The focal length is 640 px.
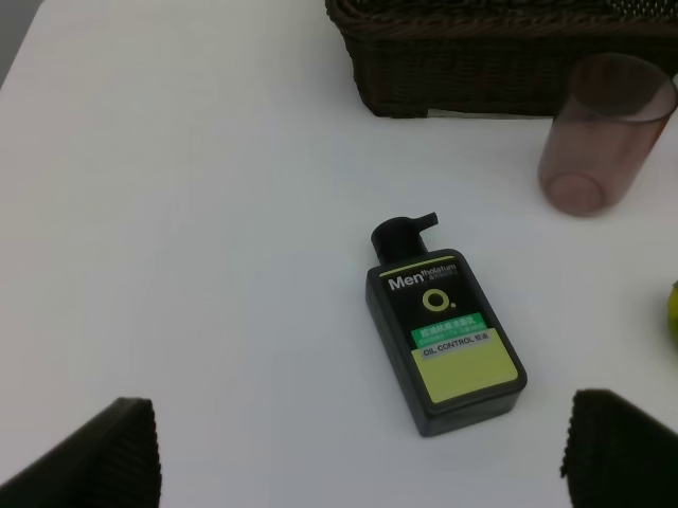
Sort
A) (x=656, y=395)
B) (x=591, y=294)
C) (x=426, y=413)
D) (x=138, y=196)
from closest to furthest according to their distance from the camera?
(x=426, y=413), (x=656, y=395), (x=591, y=294), (x=138, y=196)

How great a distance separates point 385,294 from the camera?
39.4cm

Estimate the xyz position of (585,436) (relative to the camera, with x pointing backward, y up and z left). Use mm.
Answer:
(-113, -32, -42)

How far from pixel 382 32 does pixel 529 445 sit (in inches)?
11.46

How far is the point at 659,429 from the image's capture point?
10.2 cm

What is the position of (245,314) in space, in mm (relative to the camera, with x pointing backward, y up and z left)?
(-430, -39, 66)

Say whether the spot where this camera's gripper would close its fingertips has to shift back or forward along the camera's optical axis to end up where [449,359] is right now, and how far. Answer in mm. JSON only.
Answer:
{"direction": "forward", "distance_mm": 246}

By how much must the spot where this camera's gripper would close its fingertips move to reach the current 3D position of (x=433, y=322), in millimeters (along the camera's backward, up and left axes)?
(-259, -9, -50)

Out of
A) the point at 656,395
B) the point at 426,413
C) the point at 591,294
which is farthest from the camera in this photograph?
the point at 591,294

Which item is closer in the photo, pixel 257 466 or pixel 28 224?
pixel 257 466

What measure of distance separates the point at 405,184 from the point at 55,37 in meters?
0.371

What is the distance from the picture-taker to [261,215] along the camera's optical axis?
0.483 metres

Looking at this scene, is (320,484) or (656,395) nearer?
(320,484)

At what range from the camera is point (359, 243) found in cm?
46.8

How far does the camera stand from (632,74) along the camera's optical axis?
418 mm

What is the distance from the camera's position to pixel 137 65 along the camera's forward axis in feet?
1.933

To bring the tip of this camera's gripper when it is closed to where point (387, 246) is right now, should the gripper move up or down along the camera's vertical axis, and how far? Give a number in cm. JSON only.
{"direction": "up", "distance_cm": 3.7}

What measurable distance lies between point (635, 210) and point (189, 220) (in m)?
0.335

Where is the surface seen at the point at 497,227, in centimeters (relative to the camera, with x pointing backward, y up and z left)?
(-47.9, 2.2, -11.4)

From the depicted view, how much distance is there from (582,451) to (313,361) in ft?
0.993

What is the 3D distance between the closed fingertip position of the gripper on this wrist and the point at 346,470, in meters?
0.261

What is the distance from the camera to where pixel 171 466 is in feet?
1.210

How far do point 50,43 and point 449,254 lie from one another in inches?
17.43

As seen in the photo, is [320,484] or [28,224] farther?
[28,224]

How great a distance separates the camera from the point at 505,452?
0.376 meters

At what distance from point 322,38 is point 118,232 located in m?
0.281

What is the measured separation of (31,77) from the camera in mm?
577
